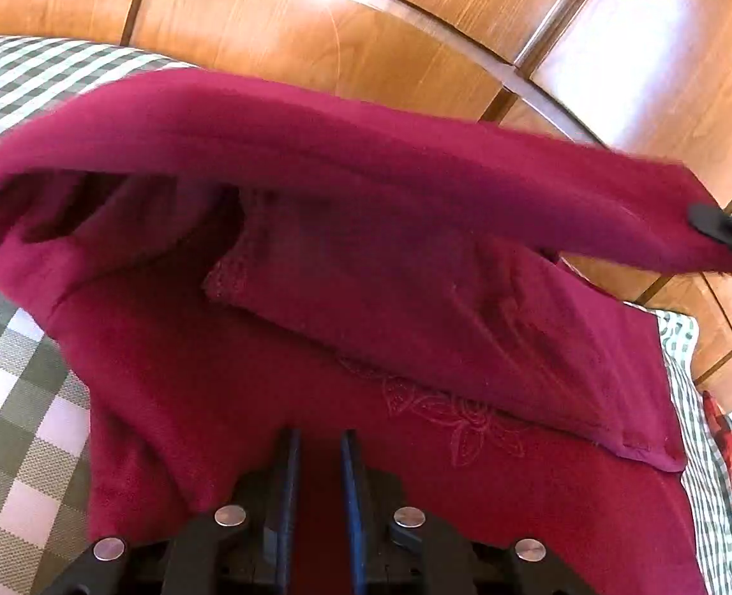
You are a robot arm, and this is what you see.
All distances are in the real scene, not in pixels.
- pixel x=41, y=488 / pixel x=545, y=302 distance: 23.5 cm
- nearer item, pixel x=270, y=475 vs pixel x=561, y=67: Pixel x=270, y=475
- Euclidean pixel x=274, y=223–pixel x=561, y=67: 37.8 cm
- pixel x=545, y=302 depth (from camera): 20.6 cm
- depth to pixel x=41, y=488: 6.6 cm
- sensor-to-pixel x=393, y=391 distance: 13.7 cm
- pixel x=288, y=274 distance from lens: 13.3 cm
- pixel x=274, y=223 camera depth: 13.6 cm
